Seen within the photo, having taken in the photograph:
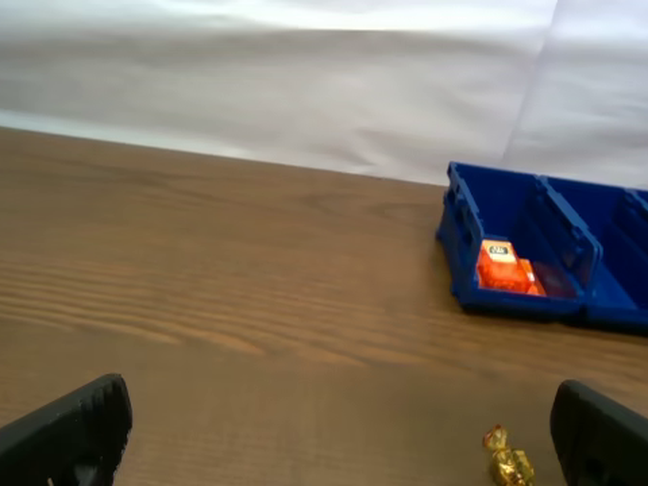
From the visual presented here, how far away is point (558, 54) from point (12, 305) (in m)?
0.600

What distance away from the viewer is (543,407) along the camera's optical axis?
0.306 metres

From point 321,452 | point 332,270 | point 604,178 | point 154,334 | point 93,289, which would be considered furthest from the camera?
point 604,178

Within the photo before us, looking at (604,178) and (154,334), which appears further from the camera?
(604,178)

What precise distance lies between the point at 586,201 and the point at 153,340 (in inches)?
17.68

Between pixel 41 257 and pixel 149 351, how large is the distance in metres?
0.160

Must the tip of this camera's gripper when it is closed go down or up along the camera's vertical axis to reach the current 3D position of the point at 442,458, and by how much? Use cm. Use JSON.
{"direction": "down", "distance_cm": 9.6}

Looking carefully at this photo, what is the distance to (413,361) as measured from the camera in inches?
13.06

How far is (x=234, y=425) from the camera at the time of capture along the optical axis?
0.271m

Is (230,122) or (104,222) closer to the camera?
(104,222)

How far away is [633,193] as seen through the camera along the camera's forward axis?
440 mm

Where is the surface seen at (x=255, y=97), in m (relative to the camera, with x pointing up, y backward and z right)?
(0.188, -0.567, -0.088)

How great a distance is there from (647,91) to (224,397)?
0.583 m

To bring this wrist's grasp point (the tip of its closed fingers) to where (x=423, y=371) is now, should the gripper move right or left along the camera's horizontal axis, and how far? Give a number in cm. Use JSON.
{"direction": "right", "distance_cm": 7.2}

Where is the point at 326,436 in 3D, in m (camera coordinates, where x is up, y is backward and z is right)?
(-0.120, -0.271, 0.001)

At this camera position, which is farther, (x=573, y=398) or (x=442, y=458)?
(x=442, y=458)

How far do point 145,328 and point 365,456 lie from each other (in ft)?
0.608

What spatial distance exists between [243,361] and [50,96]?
0.505 metres

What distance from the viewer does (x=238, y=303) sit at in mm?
366

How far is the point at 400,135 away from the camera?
569 millimetres

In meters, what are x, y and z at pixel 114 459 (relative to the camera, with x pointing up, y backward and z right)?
(-0.047, -0.095, -0.046)

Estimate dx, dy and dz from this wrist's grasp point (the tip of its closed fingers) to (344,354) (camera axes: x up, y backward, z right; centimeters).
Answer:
(-4.8, -23.4, 1.4)

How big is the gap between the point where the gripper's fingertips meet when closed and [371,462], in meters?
0.190

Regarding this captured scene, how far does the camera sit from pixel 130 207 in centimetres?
47.8

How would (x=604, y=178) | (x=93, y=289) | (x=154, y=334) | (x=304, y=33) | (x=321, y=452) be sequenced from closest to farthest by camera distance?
(x=321, y=452), (x=154, y=334), (x=93, y=289), (x=304, y=33), (x=604, y=178)

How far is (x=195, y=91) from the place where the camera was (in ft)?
1.873

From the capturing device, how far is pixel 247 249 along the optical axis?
434 millimetres
